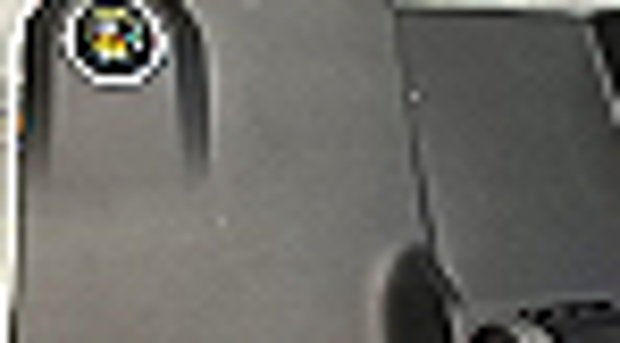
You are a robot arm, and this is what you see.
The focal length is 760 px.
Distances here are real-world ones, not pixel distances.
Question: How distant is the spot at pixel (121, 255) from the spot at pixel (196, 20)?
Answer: 5.9 in.

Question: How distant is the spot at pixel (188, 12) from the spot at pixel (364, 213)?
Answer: 6.4 in.

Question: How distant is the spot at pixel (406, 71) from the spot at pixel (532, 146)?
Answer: 4.2 in.

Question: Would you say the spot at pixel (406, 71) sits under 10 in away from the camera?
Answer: No.

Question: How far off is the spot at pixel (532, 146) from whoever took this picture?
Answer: 21.1 in.

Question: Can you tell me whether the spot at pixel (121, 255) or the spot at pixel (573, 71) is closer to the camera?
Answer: The spot at pixel (121, 255).

